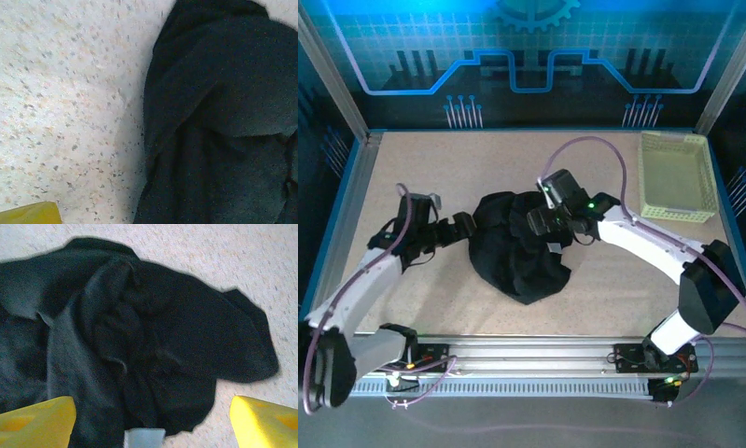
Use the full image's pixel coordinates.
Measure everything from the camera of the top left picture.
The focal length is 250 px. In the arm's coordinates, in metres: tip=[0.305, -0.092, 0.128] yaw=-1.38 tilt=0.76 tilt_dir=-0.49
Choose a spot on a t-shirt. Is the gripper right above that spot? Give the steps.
T-shirt: at (231, 138)
Spot straight below the gripper: (105, 181)
Offset right in the picture ≈ 0.075 m
Offset up in the picture ≈ 0.032 m
Picture right, in the arm's axes = (cos(yaw), sin(yaw)) = (cos(-1.38), sin(-1.38)) = (0.190, -0.982)
Picture up, in the arm's axes = (-sin(yaw), cos(yaw)) = (0.982, 0.190)
Move = offset right × picture right + offset up × picture up = 0.075 × (0.190, -0.982) + 0.032 × (0.982, 0.190) = (0.046, -0.068) m
Goal = tip + move = (0.305, -0.092) + (0.046, -0.068) = (0.351, -0.160) m
Length of the move = √(0.046² + (-0.068)²) = 0.082 m
Lined up (within 0.02 m)? 0.082 ≥ 0.02, so no
